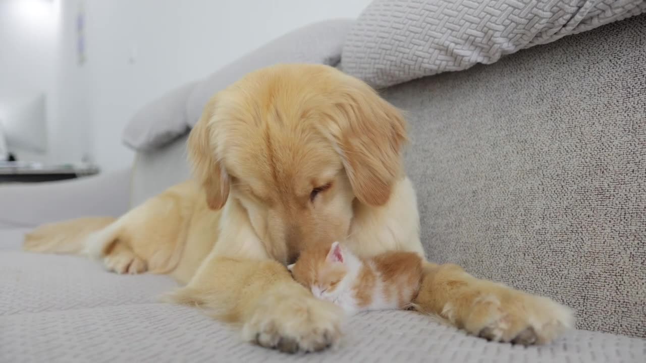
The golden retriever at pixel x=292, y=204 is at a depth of 0.636m.
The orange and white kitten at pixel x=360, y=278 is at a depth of 0.608m.
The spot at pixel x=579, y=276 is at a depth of 0.612m.
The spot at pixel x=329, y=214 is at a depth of 0.656m.
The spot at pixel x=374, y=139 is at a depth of 0.668m.
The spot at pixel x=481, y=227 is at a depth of 0.727m.
